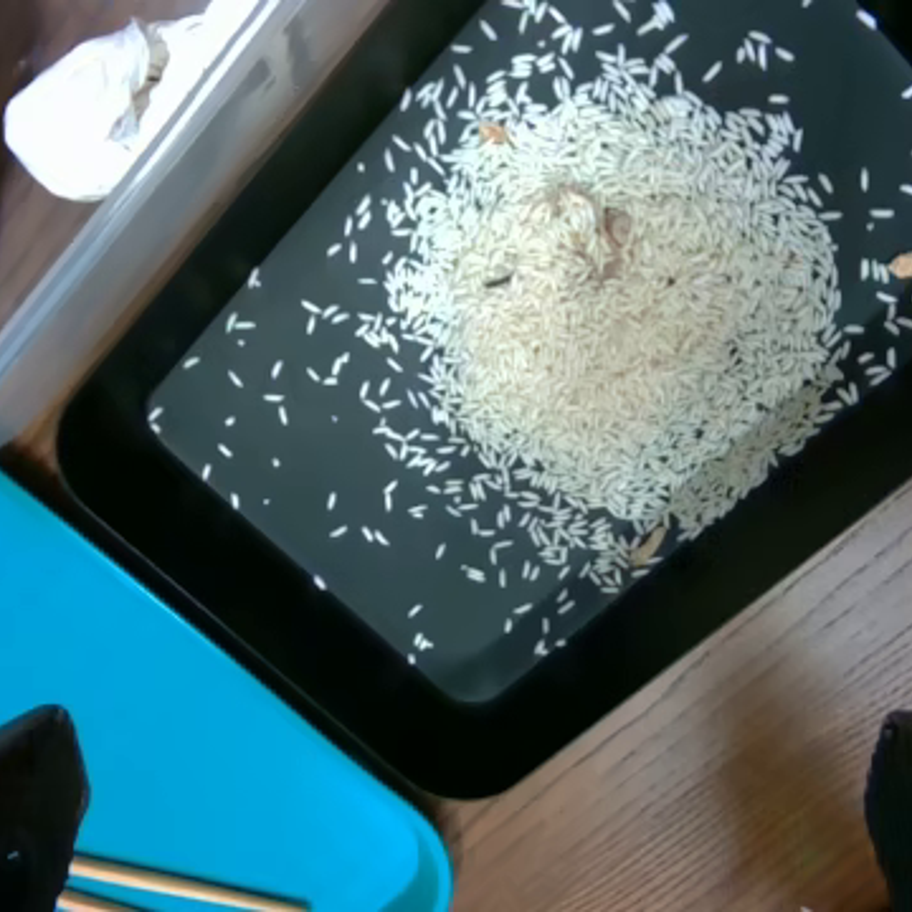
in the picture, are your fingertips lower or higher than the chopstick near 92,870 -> The fingertips are higher in the picture.
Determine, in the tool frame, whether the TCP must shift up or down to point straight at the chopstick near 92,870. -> Move down.
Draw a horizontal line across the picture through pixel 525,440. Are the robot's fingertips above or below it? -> In the picture, the robot's fingertips are below pixel 525,440.
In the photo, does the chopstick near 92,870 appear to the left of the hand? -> Yep
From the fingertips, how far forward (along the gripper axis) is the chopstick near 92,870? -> 16.9 cm in the pointing direction.
